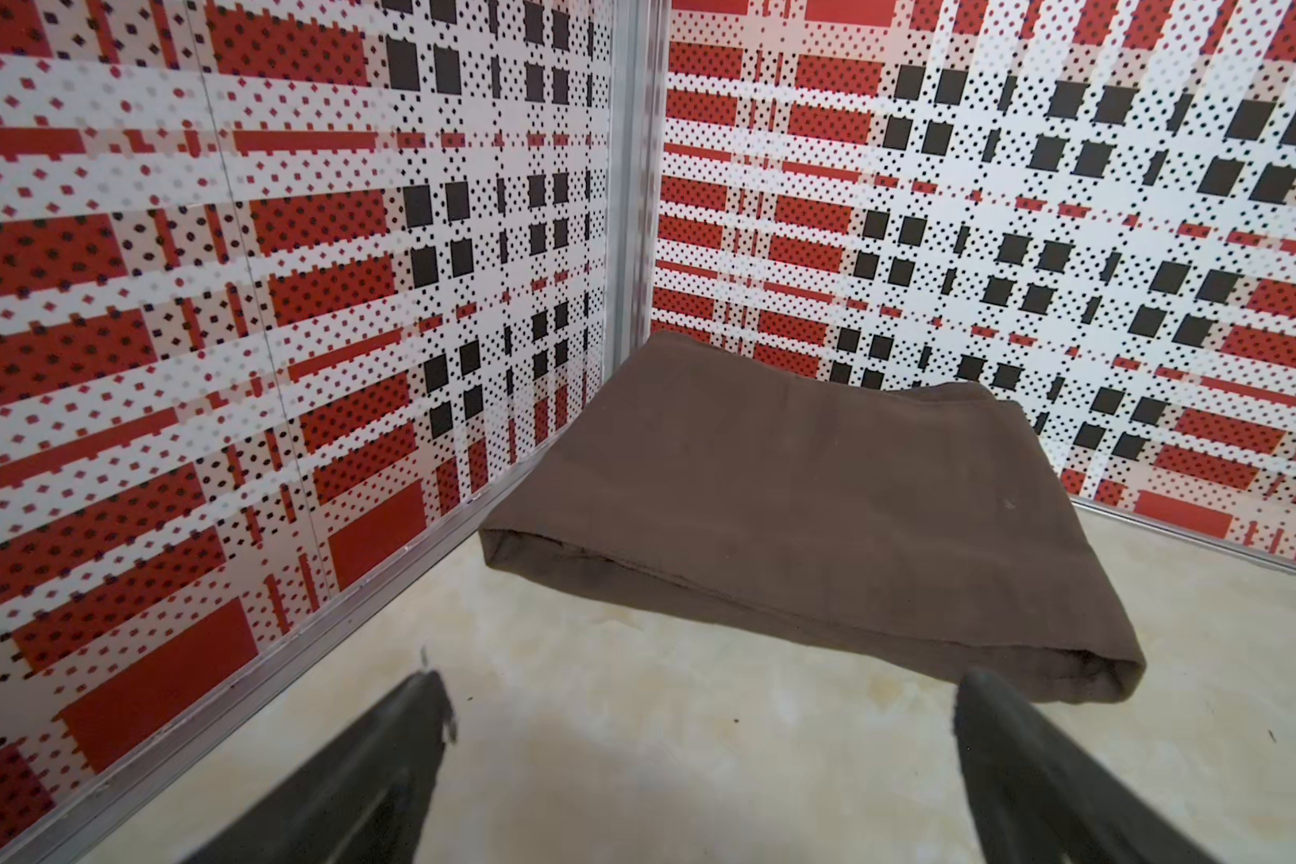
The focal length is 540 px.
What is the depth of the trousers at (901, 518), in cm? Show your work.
Real size: about 33.0 cm
Edge pixels: (558, 439), (1101, 565)
Size in the image = sqrt((1101 - 558)^2 + (565 - 439)^2) = 557 px
Distance from the camera = focal length * real size / size in the image = 540 * 33.0 / 557 = 32.0 cm
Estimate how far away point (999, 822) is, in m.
0.08
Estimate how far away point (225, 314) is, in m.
0.24
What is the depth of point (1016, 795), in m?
0.08
